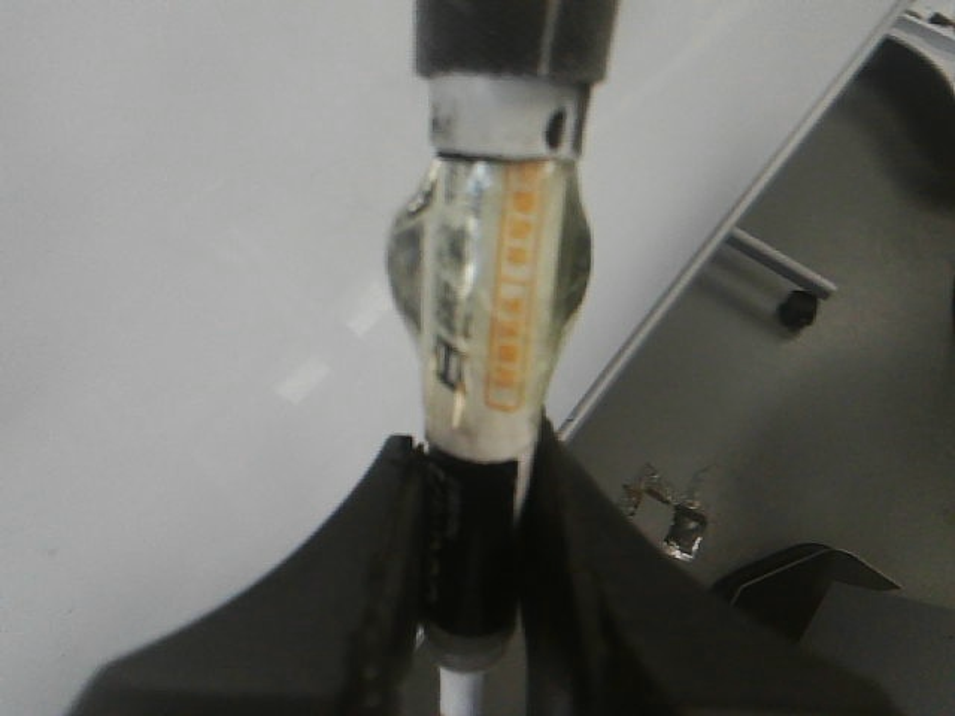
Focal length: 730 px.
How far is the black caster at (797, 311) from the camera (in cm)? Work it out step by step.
True span ≈ 6.9 cm
Endpoints: (784, 325), (813, 296)
Span in pixels = √((813 - 784)² + (325 - 296)²) = 41 px
Depth = focal length × true span / span in pixels = 730 × 6.9 / 41 = 122.9 cm
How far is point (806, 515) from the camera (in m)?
1.146
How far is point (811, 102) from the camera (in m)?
0.633
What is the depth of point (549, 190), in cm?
8.4
